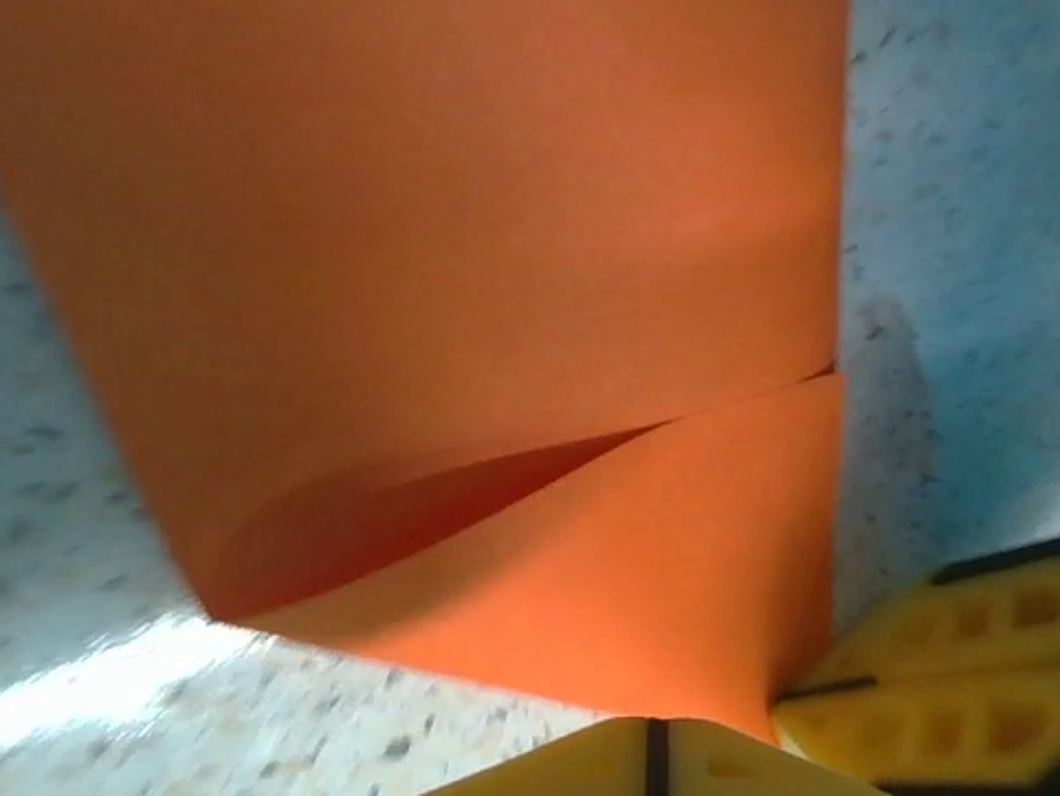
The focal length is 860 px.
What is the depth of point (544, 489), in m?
0.116
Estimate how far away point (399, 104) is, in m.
0.091
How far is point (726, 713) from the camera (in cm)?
15.4
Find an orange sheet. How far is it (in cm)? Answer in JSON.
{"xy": [418, 220], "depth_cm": 9.6}
